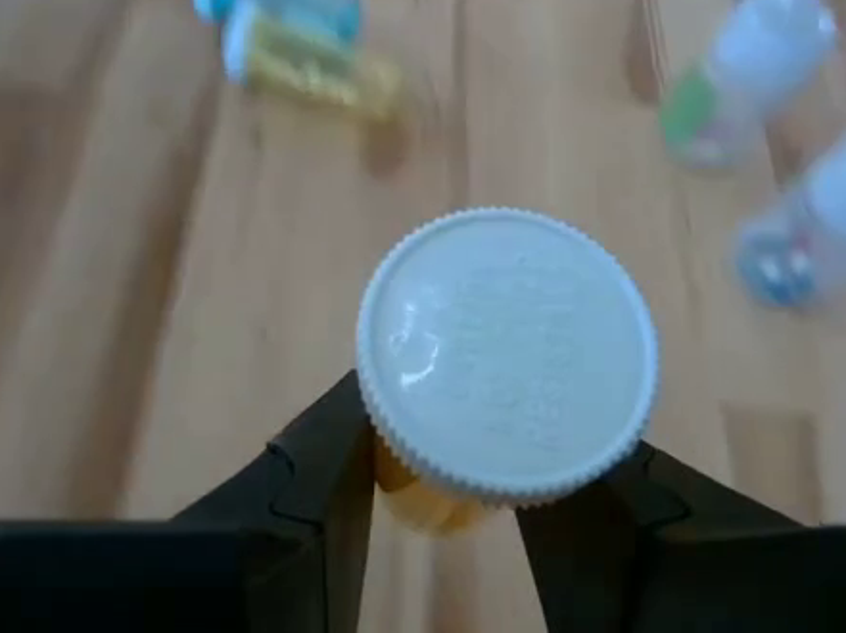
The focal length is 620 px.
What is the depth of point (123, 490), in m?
0.174
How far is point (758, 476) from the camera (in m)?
0.191
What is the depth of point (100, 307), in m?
0.196
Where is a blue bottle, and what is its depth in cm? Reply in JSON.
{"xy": [305, 2], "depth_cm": 23.8}
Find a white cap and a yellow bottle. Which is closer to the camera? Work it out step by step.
White cap: at (507, 342), depth ≈ 6.5 cm
Yellow bottle: at (284, 58), depth ≈ 23.5 cm
Comparison: 6.5 < 23.5
Answer: white cap
